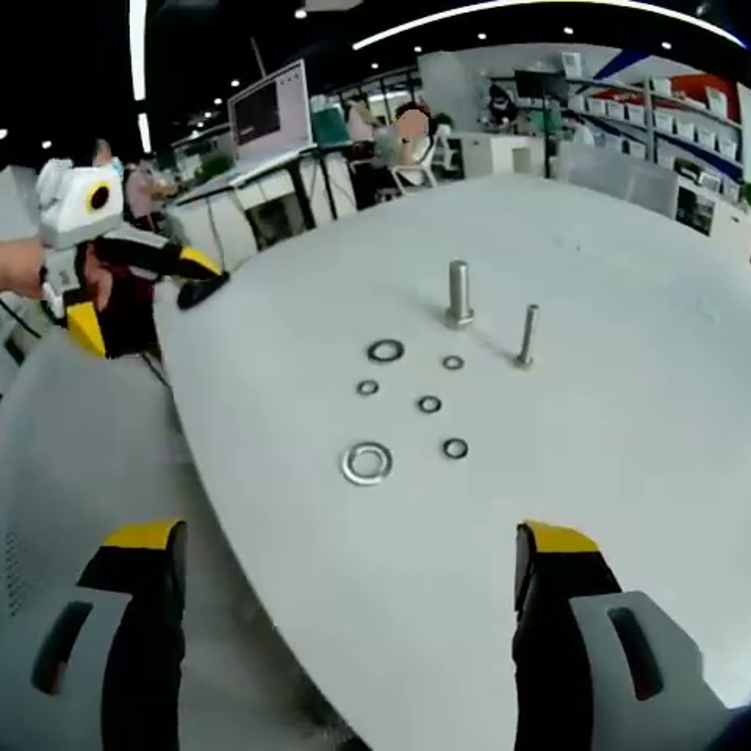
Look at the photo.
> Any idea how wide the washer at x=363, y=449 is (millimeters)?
35
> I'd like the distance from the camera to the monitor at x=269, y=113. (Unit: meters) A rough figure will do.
0.65
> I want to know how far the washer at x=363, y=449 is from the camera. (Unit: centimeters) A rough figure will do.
23
